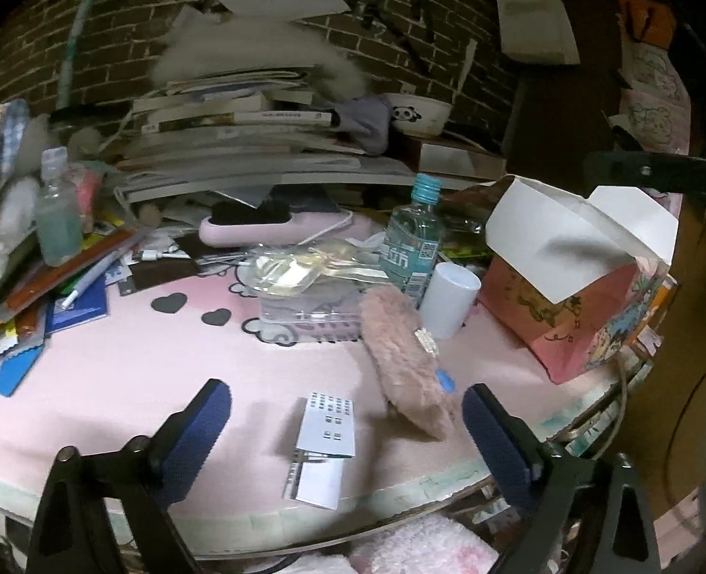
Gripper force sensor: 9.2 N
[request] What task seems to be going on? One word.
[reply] Tidying
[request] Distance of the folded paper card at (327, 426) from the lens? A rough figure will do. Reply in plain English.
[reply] About 12 centimeters.
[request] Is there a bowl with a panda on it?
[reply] Yes, a bowl with a panda face is at the back.
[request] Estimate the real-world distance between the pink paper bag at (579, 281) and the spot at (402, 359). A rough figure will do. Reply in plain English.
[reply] 13 centimeters
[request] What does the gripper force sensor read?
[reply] The gripper force sensor reads 9.2 N.
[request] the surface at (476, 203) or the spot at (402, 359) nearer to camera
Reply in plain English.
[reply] The spot at (402, 359) is nearer.
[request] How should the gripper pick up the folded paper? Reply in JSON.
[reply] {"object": "folded paper", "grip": "gentle pinch by the edges", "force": "low", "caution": "avoid creasing or tearing it"}
